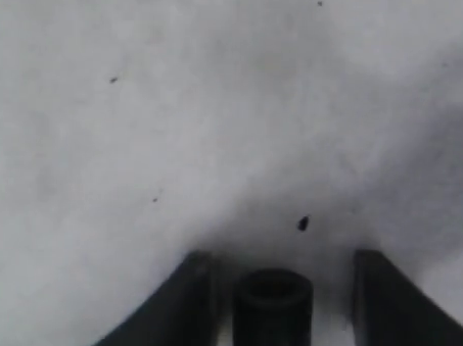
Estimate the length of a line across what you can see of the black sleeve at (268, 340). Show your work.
Actual size ≈ 1.7 cm
Edge pixels: (233, 340), (310, 340)
Size in the image = 310 - 233 = 77 px
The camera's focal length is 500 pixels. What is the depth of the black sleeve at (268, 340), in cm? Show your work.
Depth = focal length * actual size / size in the image = 500 * 1.7 / 77 = 11.0 cm
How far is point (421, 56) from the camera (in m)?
0.112
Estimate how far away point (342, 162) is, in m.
0.116
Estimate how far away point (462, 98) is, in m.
0.114
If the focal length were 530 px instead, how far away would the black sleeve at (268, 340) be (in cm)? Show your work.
Depth = focal length * actual size / size in the image = 530 * 1.7 / 77 = 11.7 cm
